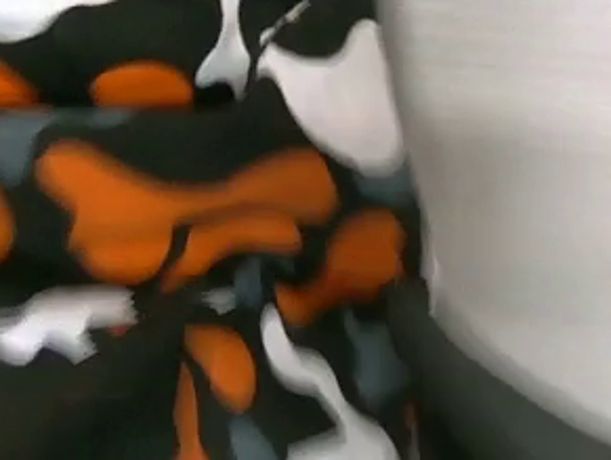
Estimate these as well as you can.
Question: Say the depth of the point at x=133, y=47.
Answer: approx. 0.192m

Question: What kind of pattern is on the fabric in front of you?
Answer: Irregular camouflage-like blotches

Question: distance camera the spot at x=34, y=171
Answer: approx. 0.189m

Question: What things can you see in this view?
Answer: I can see a rumpled patterned cloth, a pale smooth surface on the right and a dark grey area along its lower edge.

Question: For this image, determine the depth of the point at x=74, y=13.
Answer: approx. 0.190m

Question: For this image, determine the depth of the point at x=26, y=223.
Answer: approx. 0.192m

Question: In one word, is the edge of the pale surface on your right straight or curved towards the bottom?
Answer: Curved

